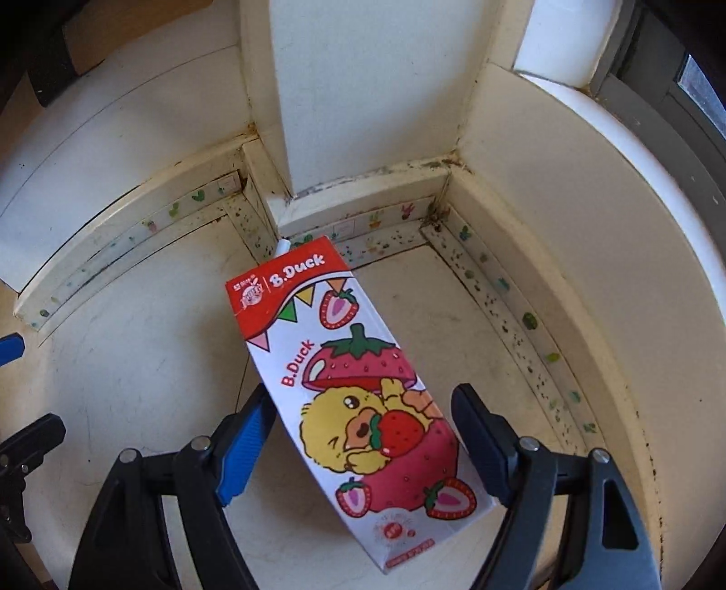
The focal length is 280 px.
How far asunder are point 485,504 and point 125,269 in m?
0.259

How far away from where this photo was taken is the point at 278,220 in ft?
0.411

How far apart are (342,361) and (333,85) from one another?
0.342ft

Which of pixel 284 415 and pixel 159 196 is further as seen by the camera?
pixel 159 196

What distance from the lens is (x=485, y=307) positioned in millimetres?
159

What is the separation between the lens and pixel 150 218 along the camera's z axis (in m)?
0.146

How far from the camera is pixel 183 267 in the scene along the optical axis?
158 millimetres

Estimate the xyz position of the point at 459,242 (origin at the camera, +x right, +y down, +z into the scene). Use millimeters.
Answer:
(63, -46, 172)

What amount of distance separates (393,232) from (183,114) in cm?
15.6

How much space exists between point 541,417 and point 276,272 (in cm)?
16.5

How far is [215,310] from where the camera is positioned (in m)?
0.148

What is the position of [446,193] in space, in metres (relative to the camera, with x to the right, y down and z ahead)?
(0.052, -0.074, 0.158)

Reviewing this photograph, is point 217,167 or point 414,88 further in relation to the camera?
point 217,167

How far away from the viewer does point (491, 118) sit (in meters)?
0.111

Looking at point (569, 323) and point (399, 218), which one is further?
point (399, 218)

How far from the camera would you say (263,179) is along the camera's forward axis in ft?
0.454

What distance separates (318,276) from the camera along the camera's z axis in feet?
0.349
